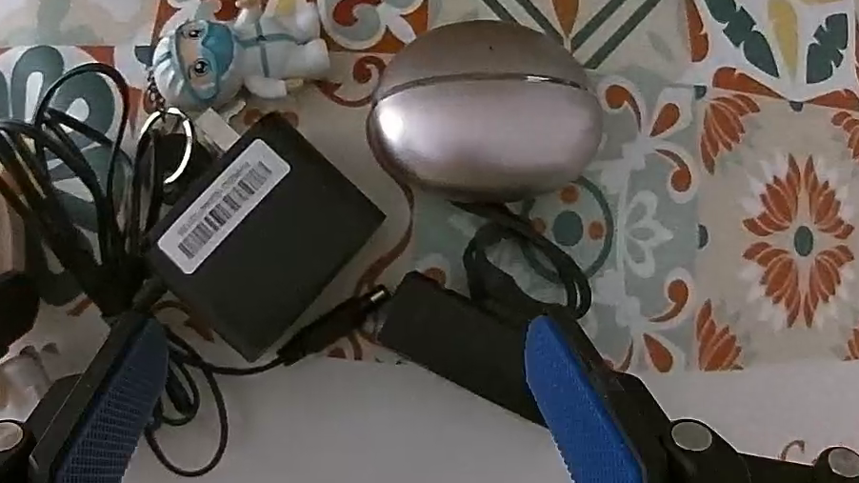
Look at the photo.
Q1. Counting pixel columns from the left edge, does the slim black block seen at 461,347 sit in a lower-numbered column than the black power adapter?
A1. no

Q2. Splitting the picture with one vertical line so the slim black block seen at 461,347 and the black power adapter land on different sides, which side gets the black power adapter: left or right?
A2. left

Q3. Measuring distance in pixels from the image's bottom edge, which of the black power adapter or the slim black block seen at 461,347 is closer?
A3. the slim black block

